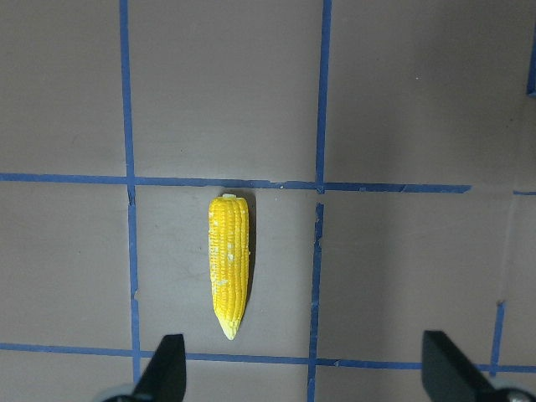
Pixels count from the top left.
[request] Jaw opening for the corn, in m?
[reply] 0.045 meters
